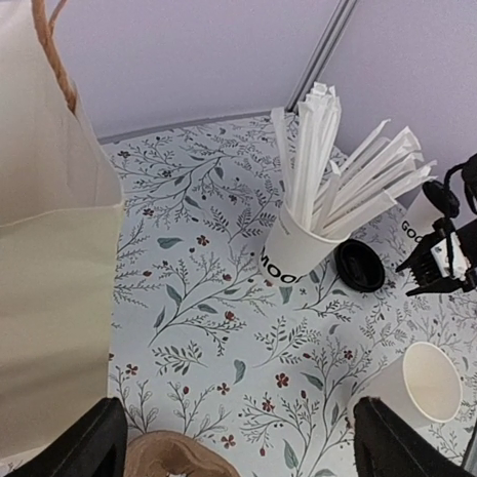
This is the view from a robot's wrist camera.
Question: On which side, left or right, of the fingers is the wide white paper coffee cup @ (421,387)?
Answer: right

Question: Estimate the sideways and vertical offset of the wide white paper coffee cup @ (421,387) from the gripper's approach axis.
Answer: 197mm right / 195mm down

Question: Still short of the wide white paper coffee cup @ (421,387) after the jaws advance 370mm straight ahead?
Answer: no

